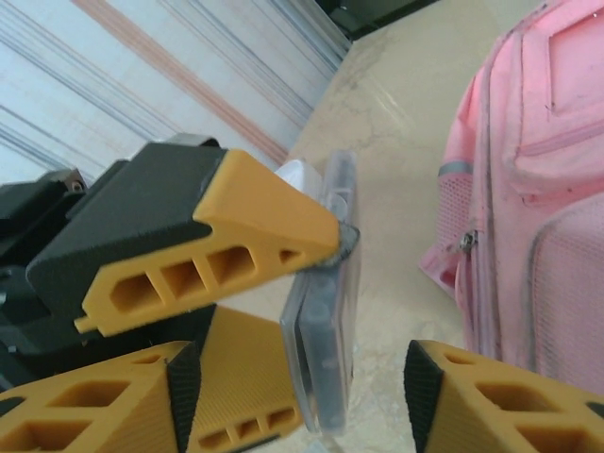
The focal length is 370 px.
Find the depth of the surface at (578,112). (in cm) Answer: 19.8 centimeters
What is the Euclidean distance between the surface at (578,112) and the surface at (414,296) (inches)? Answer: 6.8 inches
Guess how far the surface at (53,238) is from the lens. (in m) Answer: 0.098 meters
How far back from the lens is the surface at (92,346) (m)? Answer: 0.107 meters
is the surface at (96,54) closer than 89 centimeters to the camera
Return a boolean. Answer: true
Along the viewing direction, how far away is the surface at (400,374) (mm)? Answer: 281 millimeters
